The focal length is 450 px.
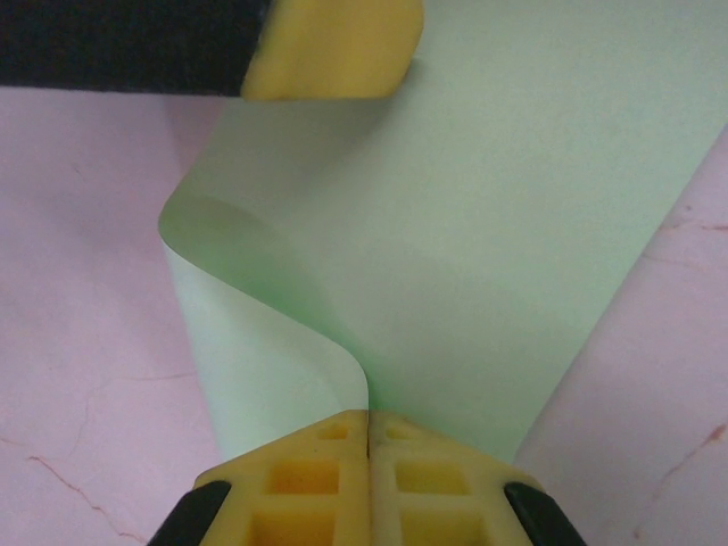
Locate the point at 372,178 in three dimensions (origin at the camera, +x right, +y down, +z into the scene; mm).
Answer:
(2, -20, 96)

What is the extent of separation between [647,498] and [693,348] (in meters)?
0.03

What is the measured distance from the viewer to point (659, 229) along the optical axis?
76 mm

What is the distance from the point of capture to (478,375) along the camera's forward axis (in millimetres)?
90

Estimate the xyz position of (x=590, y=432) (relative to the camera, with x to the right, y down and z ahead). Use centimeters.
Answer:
(4.2, 3.0, 8.2)

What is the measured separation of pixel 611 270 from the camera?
0.08 meters

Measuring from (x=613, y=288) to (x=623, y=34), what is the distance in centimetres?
4.4

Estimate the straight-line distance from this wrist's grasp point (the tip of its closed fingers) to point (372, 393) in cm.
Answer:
0.9

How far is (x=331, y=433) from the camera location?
81mm

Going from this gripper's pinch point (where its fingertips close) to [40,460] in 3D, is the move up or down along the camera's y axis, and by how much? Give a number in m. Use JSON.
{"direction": "down", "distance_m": 0.033}

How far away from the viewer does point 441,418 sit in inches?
3.68

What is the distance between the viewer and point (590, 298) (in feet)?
0.26

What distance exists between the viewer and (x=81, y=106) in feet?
0.44

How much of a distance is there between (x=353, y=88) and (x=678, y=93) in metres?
0.05

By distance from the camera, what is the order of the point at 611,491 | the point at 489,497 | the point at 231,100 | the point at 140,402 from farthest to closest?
the point at 140,402 > the point at 231,100 > the point at 611,491 > the point at 489,497

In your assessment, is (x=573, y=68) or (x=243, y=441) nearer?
(x=573, y=68)

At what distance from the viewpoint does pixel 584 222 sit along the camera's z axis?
8.0 centimetres

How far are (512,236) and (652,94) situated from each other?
0.106 feet

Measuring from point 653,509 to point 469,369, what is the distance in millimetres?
40

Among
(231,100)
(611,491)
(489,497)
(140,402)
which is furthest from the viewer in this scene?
(140,402)

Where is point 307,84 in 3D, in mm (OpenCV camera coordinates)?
(-7, -26, 61)

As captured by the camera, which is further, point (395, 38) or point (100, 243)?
point (100, 243)

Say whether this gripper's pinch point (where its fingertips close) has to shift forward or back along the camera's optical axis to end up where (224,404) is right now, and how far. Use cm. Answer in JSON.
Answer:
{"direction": "forward", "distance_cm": 2.3}

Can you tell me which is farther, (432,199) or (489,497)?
(432,199)

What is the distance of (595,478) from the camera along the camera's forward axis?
3.25 inches

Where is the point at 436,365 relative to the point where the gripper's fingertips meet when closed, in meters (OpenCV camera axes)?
(0.014, -0.014, -0.001)

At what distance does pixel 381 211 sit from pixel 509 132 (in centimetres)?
2.9
